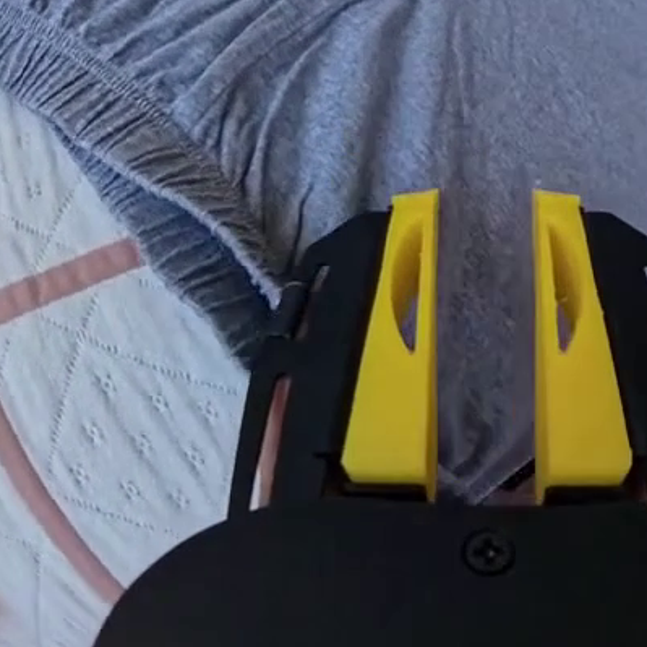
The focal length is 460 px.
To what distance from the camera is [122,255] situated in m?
0.180

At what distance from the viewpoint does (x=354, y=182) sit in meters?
0.198

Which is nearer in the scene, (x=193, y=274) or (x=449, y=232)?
(x=193, y=274)

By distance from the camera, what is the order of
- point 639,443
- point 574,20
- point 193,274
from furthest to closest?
point 574,20
point 193,274
point 639,443

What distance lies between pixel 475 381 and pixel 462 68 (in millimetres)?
170

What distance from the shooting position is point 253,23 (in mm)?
190

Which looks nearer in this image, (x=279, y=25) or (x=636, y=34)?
(x=279, y=25)

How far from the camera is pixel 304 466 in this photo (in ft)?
0.240

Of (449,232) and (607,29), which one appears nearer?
(449,232)

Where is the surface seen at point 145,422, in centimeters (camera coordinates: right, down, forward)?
(-7.1, 4.0, 17.9)

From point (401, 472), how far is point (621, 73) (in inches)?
13.51

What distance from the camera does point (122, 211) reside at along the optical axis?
0.168 m

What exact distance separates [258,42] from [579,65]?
8.61 inches

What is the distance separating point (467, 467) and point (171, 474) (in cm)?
12.4

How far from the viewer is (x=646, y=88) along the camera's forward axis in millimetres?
257

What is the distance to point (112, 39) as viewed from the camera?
17.6cm

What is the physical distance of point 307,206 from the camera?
0.643 ft

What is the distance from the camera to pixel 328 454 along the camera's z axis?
74mm

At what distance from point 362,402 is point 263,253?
10.1 centimetres

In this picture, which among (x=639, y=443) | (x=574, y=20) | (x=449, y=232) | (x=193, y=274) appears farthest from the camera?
(x=574, y=20)

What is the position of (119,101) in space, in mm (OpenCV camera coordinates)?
(-89, -82, 168)

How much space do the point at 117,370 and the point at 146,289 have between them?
33mm

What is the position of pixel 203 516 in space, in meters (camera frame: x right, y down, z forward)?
(-0.052, 0.079, 0.185)
